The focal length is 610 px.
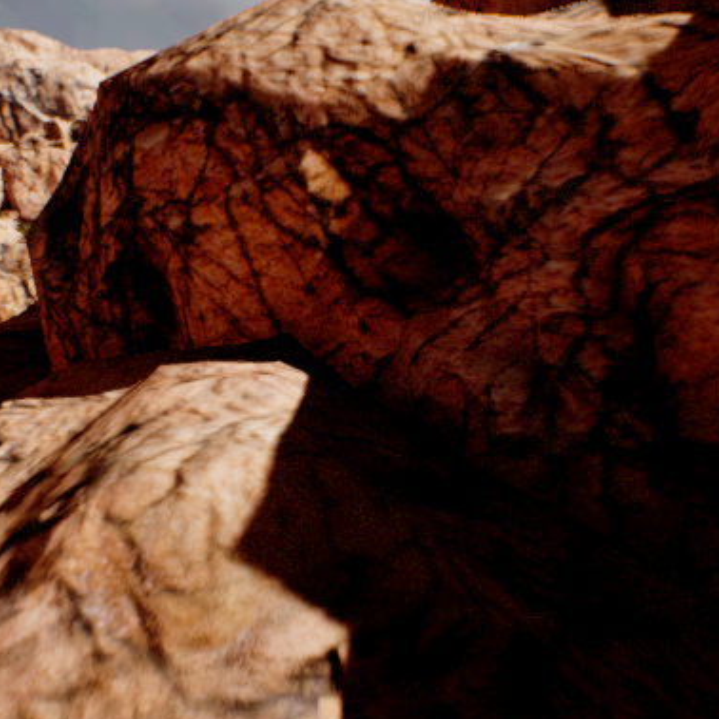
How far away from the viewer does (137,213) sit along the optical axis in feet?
36.9

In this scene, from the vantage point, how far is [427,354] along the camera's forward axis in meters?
8.81

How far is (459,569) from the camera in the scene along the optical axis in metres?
5.11

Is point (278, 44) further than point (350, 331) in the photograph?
Yes

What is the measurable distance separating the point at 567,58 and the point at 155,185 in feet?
23.3

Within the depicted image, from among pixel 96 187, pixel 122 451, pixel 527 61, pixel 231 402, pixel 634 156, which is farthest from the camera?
pixel 96 187

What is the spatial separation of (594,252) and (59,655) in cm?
742

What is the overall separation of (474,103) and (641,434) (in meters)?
5.48

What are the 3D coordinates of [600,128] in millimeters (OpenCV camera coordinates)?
(3326, -3184, 8532)

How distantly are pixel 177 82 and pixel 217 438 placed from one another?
7.32 meters

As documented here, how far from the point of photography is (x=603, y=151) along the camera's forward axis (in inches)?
330

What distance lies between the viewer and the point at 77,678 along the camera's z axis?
4.70 metres

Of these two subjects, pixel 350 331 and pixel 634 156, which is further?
pixel 350 331

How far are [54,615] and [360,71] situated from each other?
28.6ft

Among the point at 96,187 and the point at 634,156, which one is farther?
the point at 96,187

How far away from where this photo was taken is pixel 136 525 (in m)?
5.79

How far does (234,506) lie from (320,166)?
232 inches

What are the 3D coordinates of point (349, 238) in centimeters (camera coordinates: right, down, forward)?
(-17, -192, 979)

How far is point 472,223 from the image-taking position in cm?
927

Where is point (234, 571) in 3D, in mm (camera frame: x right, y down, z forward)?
(-1082, 1846, 5223)

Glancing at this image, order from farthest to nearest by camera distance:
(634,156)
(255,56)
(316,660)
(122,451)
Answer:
1. (255,56)
2. (634,156)
3. (122,451)
4. (316,660)

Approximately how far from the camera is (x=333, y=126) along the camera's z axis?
9626 millimetres

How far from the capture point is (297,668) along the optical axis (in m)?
4.49
